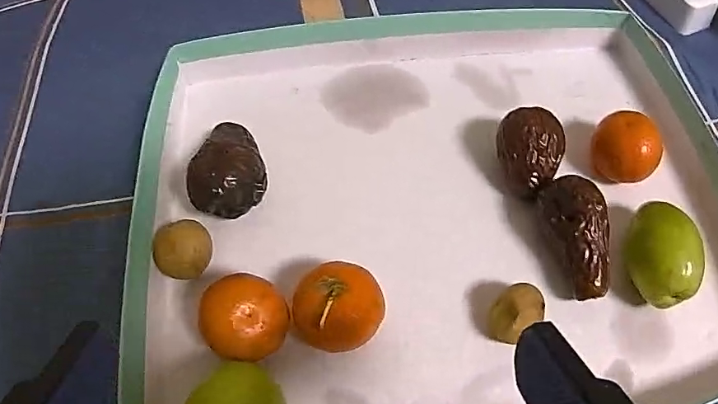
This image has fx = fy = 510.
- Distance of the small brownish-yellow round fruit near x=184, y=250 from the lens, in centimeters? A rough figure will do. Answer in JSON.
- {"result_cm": 22}
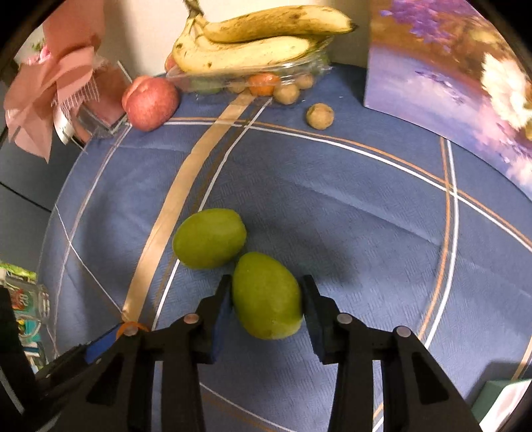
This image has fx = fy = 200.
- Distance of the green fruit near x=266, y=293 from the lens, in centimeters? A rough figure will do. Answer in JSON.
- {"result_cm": 10}
